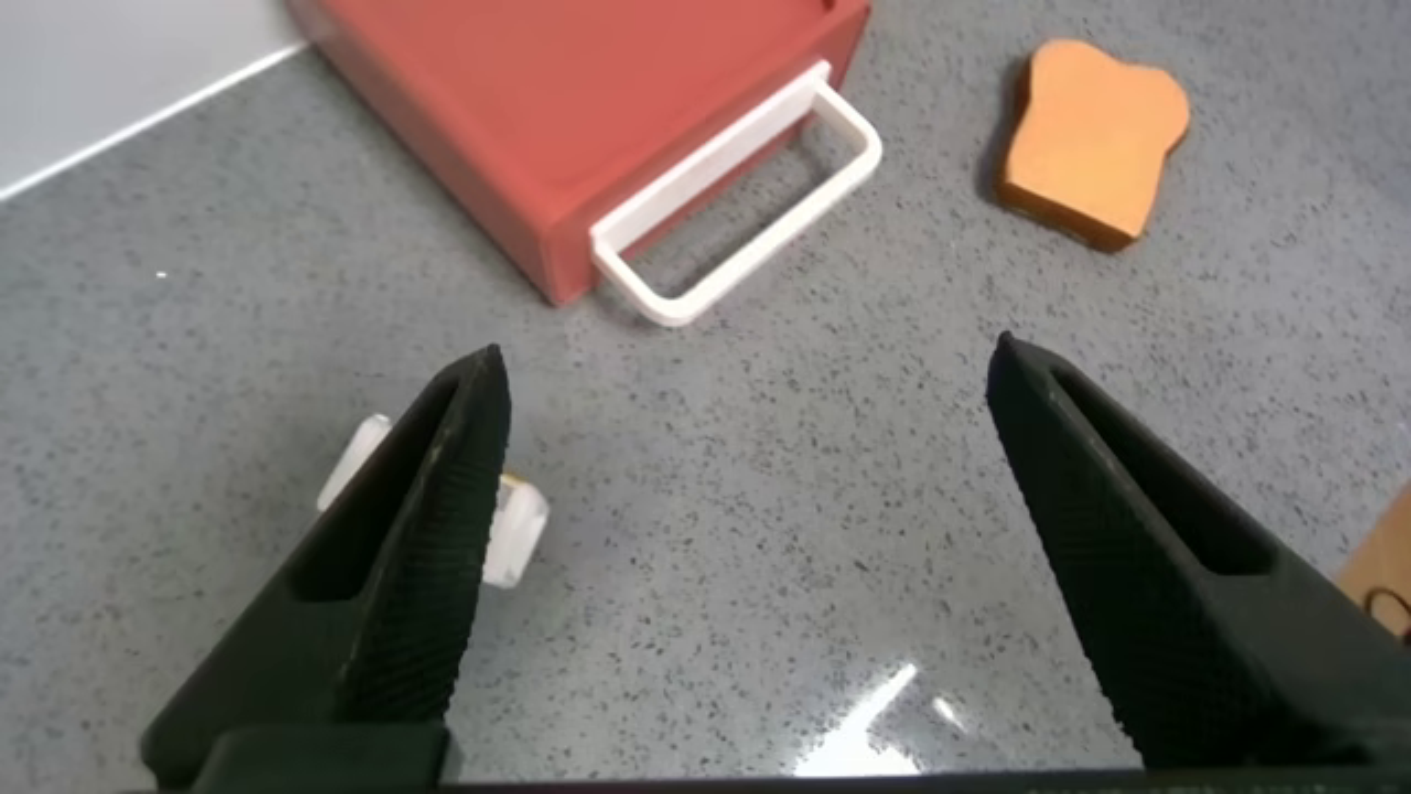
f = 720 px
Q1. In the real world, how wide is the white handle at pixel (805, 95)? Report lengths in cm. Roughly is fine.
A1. About 6 centimeters.

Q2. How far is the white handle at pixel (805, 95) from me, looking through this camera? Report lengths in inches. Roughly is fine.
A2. About 14 inches.

